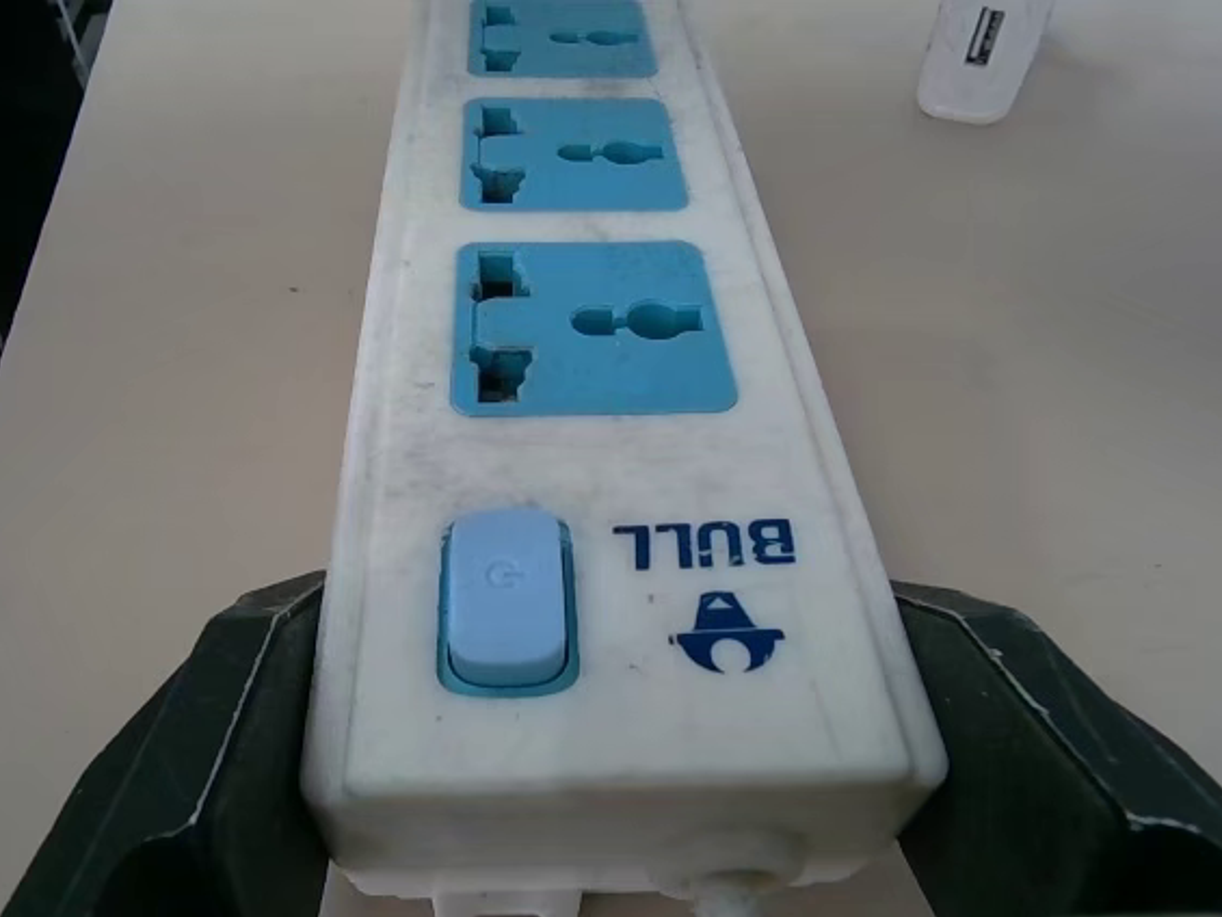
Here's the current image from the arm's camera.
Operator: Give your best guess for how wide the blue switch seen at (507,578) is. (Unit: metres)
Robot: 0.011 meters.
